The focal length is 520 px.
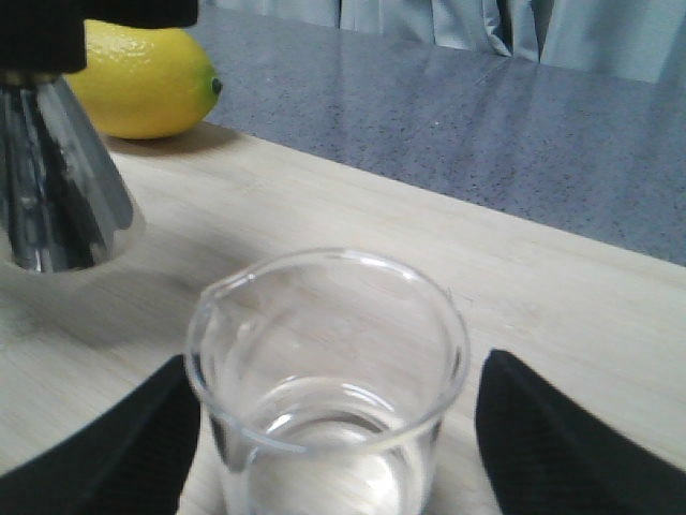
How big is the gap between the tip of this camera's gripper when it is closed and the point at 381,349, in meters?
0.046

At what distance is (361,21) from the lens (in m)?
0.593

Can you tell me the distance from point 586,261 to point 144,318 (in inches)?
6.75

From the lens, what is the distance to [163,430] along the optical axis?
0.093 metres

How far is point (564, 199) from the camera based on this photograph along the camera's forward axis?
0.967ft

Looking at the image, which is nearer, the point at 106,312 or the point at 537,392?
the point at 537,392

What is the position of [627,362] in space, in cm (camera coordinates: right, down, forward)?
(9.0, 3.7, 17.0)

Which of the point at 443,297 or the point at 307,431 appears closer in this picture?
the point at 307,431

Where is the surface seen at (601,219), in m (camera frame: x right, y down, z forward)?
(0.133, -0.014, 0.277)

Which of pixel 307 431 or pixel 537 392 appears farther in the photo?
pixel 307 431

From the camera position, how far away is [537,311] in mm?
189

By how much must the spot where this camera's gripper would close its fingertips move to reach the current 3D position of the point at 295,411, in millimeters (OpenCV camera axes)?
(-14, 12, 22)

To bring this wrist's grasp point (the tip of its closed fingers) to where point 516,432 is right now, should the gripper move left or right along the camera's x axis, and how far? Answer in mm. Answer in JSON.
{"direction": "right", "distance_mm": 31}

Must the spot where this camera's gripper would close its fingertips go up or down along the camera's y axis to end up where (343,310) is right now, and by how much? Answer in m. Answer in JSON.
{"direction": "up", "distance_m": 0.018}

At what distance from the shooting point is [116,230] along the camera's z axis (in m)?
0.159

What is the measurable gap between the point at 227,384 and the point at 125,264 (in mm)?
133

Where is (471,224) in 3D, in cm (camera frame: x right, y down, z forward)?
(5.6, -1.0, 23.5)

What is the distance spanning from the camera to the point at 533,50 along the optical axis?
1.688 feet

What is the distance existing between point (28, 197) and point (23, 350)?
55 mm

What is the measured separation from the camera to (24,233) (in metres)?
0.145

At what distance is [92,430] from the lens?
82 mm

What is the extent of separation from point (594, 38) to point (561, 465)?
1.649 feet

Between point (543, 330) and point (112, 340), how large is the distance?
14.4 centimetres

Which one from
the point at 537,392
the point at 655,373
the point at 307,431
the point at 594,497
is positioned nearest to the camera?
the point at 594,497

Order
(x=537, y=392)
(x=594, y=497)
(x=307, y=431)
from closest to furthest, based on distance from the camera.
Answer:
1. (x=594, y=497)
2. (x=537, y=392)
3. (x=307, y=431)

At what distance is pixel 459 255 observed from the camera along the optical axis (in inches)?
8.51

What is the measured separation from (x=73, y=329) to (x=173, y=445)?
0.096 meters
